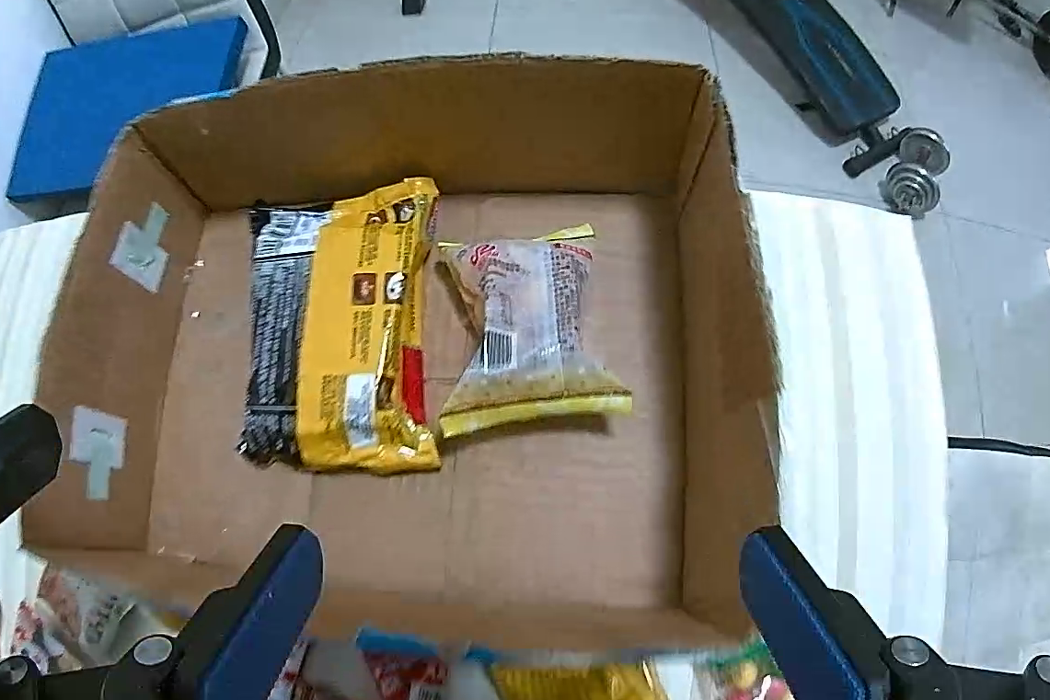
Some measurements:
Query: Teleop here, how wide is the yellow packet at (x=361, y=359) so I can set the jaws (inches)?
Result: 2.5 in.
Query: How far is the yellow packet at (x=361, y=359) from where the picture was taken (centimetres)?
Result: 28.2 cm.
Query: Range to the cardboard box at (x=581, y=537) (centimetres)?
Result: 28.6 cm.
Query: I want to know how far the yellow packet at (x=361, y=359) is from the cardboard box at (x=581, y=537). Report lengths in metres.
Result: 0.145 m.
